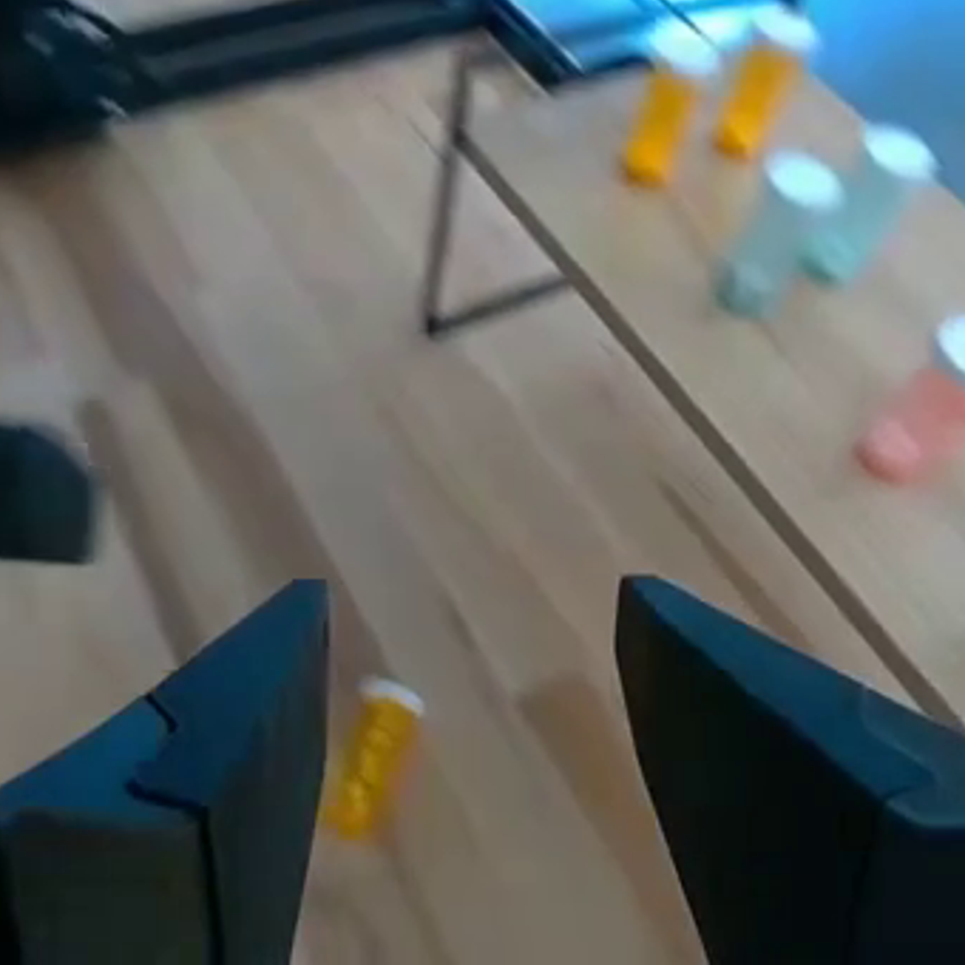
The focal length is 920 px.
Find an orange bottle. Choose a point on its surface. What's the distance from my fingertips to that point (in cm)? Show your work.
Where the fingertips would meet: at (490, 612), depth ≈ 10.9 cm
Orange bottle: at (682, 72), depth ≈ 37.1 cm
Forward = object depth - fingertip depth = 37.1 - 10.9 = 26.2 cm
Right of the fingertips ≈ 10.3 cm
Down from the fingertips ≈ -17.4 cm
Total distance = √(forward² + right² + down²) = √(26.2² + 10.3² + (-17.4)²) = 33.1 cm
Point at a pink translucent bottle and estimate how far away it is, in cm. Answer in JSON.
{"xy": [929, 424], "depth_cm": 31.4}
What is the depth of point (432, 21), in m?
0.711
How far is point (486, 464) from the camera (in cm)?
50.3
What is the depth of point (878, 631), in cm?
30.6
